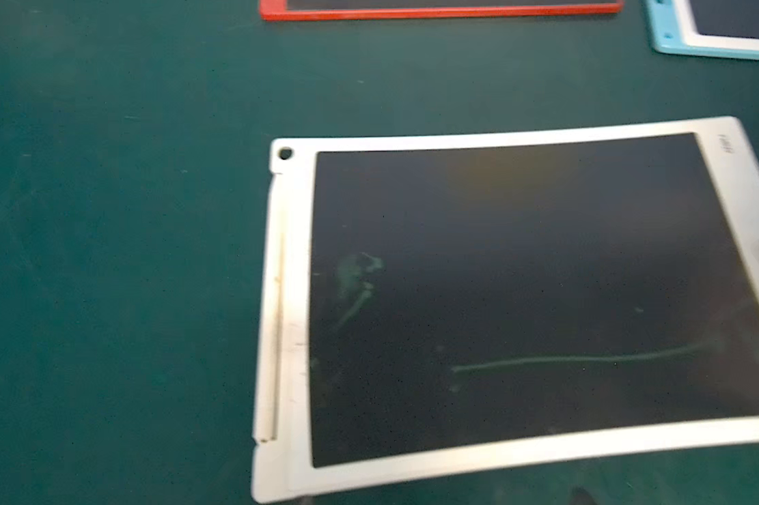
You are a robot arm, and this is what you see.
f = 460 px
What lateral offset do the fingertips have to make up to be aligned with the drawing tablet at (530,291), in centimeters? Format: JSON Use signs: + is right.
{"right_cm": 4.2}
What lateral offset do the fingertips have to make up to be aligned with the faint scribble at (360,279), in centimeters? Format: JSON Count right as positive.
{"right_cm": -3.6}
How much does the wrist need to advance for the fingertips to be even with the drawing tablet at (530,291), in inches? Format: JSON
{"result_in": 4.5}
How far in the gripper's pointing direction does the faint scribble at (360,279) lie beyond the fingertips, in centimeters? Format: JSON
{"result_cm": 11.6}
